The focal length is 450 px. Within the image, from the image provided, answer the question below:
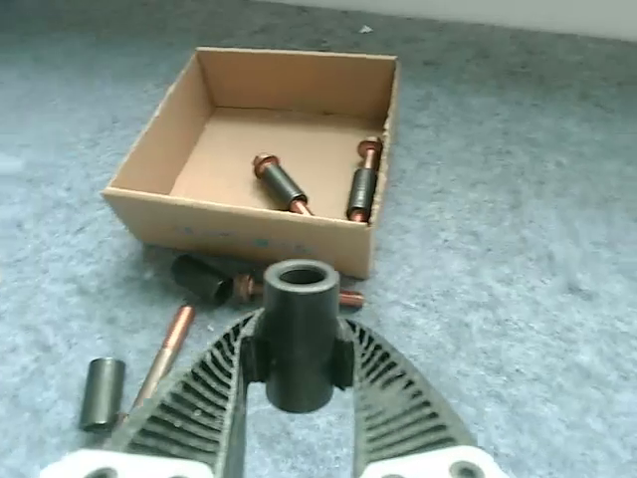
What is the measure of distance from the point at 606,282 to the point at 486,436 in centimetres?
11.4

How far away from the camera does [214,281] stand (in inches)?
10.08

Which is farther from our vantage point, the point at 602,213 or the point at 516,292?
the point at 602,213

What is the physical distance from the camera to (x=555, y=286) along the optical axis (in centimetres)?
25.2

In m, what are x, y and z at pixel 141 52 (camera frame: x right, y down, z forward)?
(-0.183, -0.182, 0.437)

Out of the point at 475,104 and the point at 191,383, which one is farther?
the point at 475,104

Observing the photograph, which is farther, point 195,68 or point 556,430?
point 195,68

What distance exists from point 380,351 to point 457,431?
1.10 inches

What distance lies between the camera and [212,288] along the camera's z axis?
0.835ft

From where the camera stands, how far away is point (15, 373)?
24.9cm

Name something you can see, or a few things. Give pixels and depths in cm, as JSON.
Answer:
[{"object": "sleeve", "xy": [296, 292], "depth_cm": 10.4}]

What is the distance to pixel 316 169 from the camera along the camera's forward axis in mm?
320

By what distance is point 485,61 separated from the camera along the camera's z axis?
38.2 centimetres

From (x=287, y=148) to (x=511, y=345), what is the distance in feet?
0.665

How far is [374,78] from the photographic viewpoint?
1.053 feet

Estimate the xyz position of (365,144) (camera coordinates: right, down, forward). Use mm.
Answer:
(24, -65, 308)

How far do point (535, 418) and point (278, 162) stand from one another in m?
0.214

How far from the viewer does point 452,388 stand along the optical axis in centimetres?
22.4
